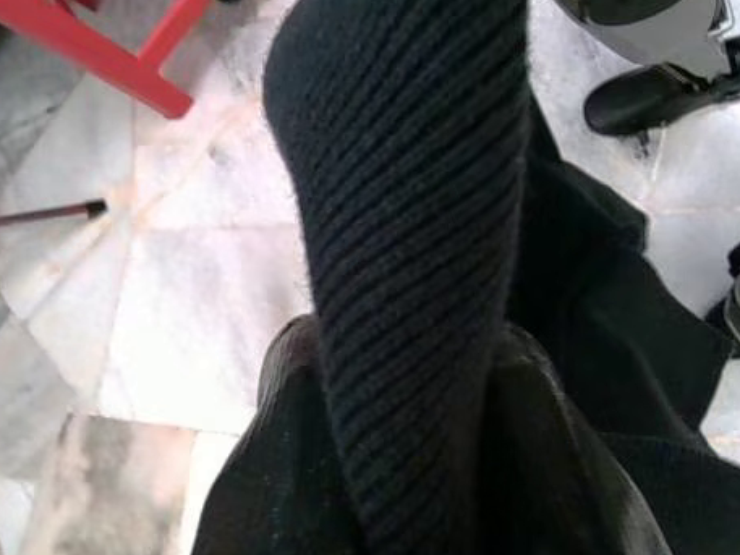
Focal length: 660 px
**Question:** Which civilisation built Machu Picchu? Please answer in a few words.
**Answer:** The Inca civilisation

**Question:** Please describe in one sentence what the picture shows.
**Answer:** A dark ribbed knitted fabric extends between two black gripper fingers above a pale marble-patterned floor, with more dark cloth to the right and part of a red object at the upper left.

**Question:** How far from the camera would you say the point at [227, 235] is, in millimeters? Answer in JSON.
**Answer:** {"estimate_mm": 1004}

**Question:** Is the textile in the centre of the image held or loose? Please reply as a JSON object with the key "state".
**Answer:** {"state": "held"}

**Question:** What's the distance from my viewpoint to the point at [54, 536], in millimeters? Answer in JSON.
**Answer:** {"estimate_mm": 1152}

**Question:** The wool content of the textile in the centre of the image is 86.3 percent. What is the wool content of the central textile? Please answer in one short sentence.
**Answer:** Its wool content is 86.3 percent.

**Question:** farther from camera: the garment at [416, 317] or the point at [285, 283]? Answer in JSON.
**Answer:** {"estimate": "point at [285, 283]"}

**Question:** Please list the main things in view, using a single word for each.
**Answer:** Fabric, gripper, floor, rod, caster

